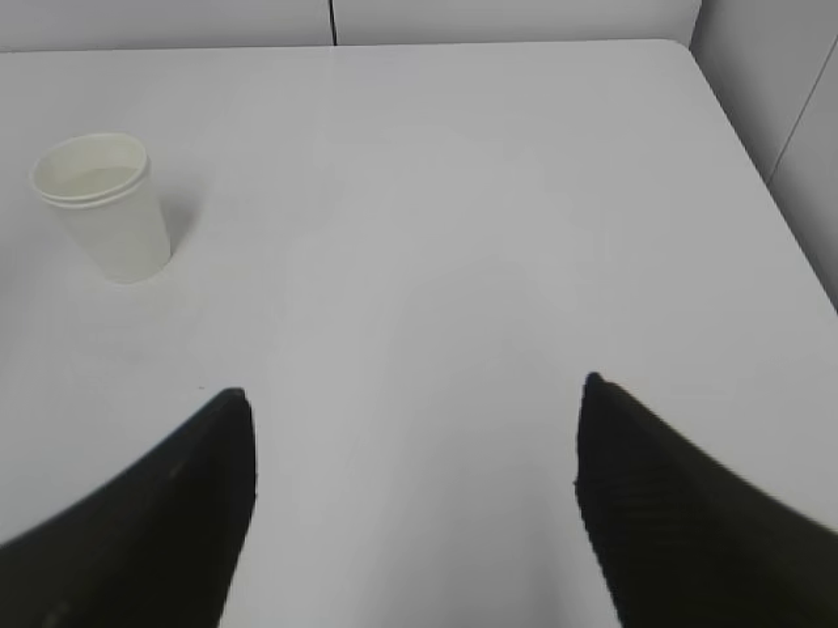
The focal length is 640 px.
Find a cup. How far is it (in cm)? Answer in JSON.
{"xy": [92, 179], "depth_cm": 43.9}
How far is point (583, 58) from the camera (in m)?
0.665
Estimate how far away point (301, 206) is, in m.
0.518
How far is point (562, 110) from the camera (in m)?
0.605
